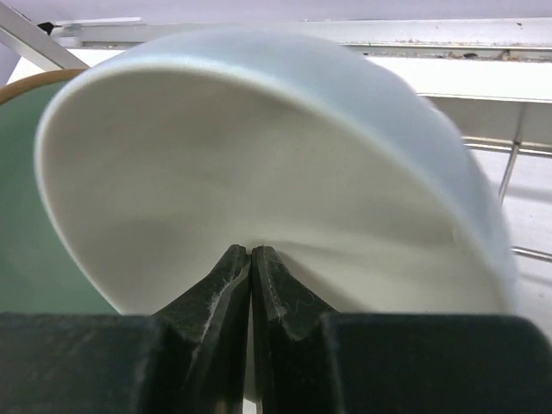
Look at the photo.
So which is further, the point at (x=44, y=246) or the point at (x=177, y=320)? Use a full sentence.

As for the point at (x=44, y=246) and the point at (x=177, y=320), the farther away is the point at (x=44, y=246).

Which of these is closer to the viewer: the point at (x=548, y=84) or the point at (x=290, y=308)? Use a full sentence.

In this photo, of the point at (x=548, y=84) and the point at (x=290, y=308), the one closer to the camera is the point at (x=290, y=308).

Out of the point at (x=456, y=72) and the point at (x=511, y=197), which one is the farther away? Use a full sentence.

Out of the point at (x=456, y=72) and the point at (x=511, y=197), the one further from the camera is the point at (x=456, y=72).

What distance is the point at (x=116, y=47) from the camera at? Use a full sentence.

The picture puts the point at (x=116, y=47) at a depth of 38 centimetres.

